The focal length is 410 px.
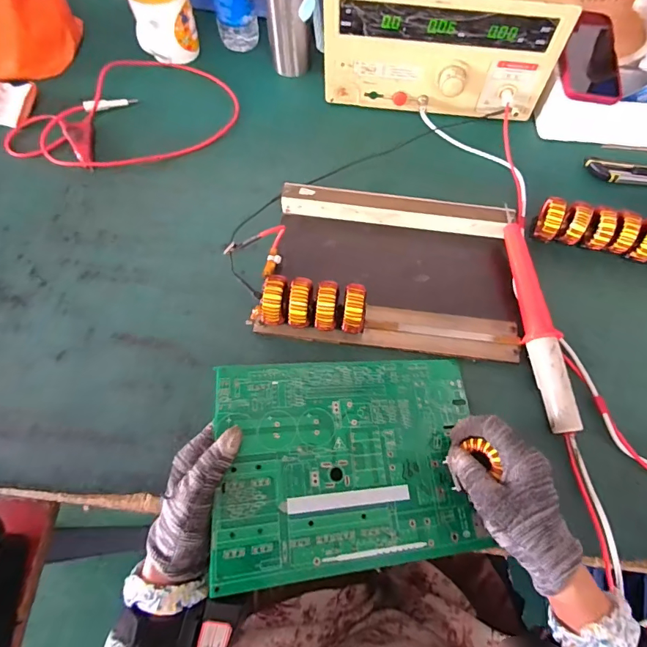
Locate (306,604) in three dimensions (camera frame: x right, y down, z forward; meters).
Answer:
(-0.016, 0.302, 0.453)

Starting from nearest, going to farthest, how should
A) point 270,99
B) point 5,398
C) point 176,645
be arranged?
point 176,645 → point 5,398 → point 270,99

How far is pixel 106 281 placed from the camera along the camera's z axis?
0.502 metres

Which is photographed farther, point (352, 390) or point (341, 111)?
point (341, 111)

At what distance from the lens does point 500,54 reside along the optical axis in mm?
520

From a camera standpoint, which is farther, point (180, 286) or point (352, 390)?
point (180, 286)

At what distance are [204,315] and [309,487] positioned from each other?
0.232m

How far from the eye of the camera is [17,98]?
1.999 ft

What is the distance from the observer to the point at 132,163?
0.579 meters

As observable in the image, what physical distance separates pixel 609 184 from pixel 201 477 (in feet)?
2.120

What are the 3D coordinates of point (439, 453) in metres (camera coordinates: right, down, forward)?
(0.116, 0.128, 0.401)

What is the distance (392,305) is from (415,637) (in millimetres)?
359

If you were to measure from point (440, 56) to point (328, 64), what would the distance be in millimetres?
155

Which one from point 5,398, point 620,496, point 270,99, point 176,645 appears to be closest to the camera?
point 176,645

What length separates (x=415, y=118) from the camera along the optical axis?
59.1 centimetres

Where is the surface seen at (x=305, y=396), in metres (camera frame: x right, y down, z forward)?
(-0.016, 0.069, 0.398)

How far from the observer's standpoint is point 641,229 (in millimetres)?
467

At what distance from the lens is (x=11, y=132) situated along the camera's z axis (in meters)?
0.593

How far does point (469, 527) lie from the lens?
0.376 meters

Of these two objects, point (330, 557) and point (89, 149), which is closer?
point (330, 557)

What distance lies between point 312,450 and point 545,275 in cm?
36.8

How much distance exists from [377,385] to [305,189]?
26.1cm

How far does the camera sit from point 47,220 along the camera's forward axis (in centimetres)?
53.2
